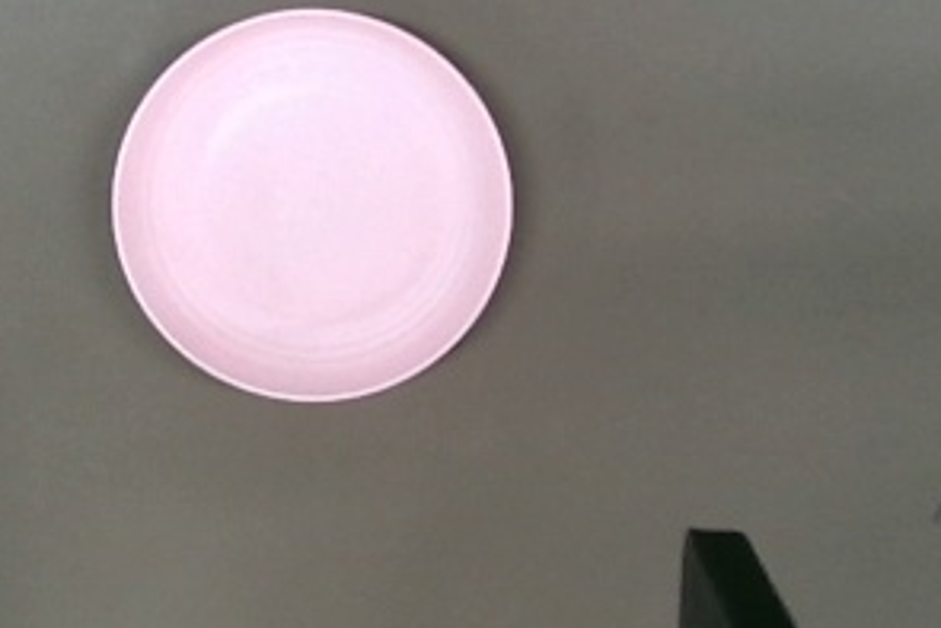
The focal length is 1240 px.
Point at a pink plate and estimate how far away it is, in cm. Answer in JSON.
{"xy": [311, 164], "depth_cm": 63.6}
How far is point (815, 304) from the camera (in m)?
0.648
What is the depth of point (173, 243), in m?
0.636
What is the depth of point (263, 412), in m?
0.657
